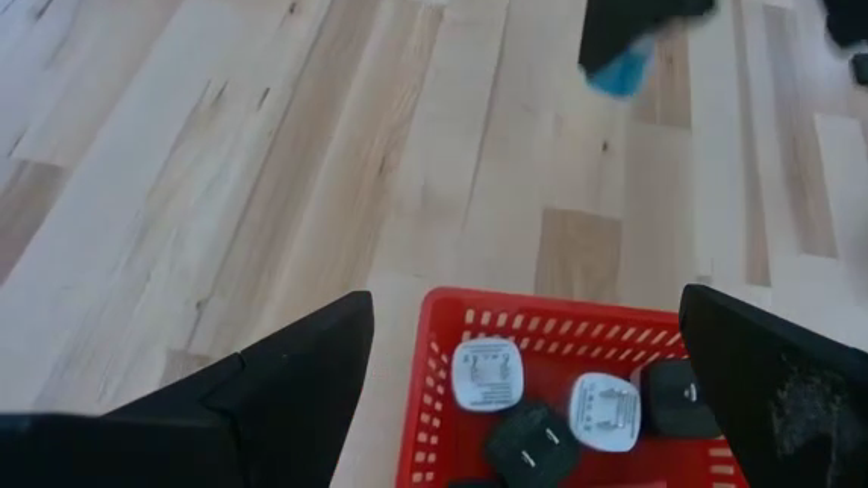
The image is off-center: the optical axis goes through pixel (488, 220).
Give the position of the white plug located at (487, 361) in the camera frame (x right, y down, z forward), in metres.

(-0.001, 0.060, 0.209)

